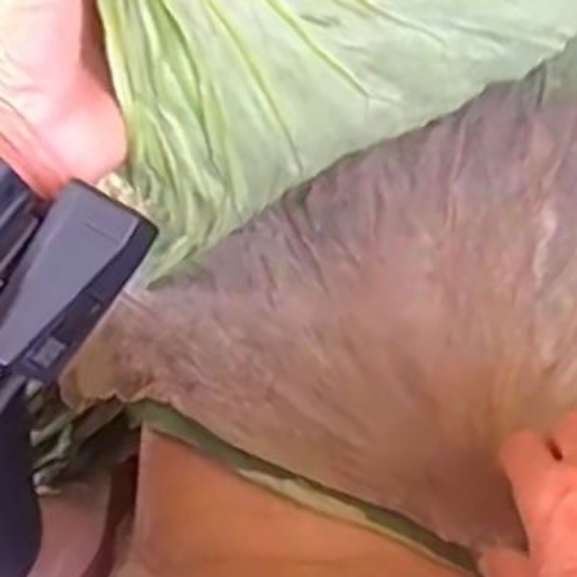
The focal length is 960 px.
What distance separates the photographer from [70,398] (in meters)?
0.58

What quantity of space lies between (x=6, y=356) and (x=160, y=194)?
0.366 ft

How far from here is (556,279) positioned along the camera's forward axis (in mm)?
536

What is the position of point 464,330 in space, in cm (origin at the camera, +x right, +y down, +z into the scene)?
(9.7, 2.3, 52.9)

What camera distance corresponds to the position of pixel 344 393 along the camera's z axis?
0.52m

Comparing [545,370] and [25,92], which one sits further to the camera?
[545,370]

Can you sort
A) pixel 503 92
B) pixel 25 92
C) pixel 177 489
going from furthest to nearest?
pixel 503 92, pixel 177 489, pixel 25 92

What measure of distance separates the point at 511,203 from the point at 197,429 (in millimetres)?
218

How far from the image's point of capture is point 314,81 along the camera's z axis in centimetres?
42.4

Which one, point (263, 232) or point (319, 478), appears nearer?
point (319, 478)

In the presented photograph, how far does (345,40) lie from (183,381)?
0.671 feet

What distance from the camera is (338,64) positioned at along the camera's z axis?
42.5cm

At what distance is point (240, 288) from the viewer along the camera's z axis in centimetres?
54.2

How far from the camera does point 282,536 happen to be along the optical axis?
0.50 m

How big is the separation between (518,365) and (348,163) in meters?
0.15

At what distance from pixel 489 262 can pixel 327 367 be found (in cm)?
11.0

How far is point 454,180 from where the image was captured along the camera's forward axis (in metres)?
0.56

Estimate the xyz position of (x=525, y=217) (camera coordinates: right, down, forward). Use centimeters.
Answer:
(13.5, -4.1, 54.7)

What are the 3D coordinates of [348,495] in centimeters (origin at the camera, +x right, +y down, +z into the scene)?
(3.1, 10.6, 49.8)

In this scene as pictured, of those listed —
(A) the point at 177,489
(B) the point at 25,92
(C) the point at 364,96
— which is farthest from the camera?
(A) the point at 177,489

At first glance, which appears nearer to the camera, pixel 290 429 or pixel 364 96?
pixel 364 96

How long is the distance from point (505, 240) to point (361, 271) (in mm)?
83

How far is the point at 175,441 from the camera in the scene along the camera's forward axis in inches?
20.07
